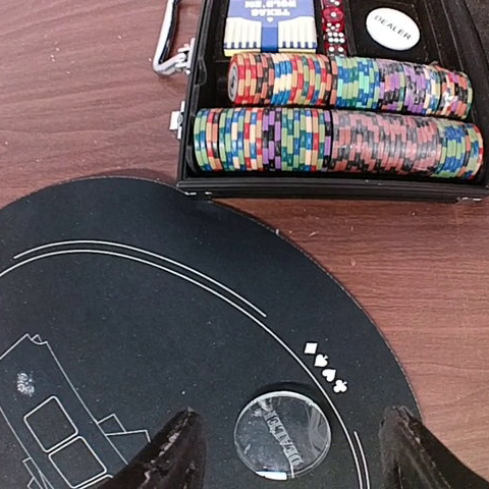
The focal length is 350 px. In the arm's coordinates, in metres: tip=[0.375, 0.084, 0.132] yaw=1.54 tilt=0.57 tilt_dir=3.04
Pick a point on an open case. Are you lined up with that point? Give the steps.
Open case: at (333, 185)
Where the gripper would land: (283, 359)
Offset right in the image ≈ 0.031 m
Offset up in the image ≈ 0.102 m
Image right, in the arm's axes = (cos(yaw), sin(yaw)) = (cos(1.54), sin(1.54)) = (0.031, 1.000)
Image up, in the arm's axes = (-sin(yaw), cos(yaw)) = (-1.000, 0.031)
Move = offset right × image right + offset up × image up = 0.031 × (0.031, 1.000) + 0.102 × (-1.000, 0.031) = (-0.101, 0.034) m
Goal = tip + move = (0.375, 0.084) + (-0.101, 0.034) = (0.274, 0.118) m
Distance to move = √((-0.101)² + 0.034²) = 0.107 m
Lined up (within 0.02 m)? 0.107 ≥ 0.02, so no
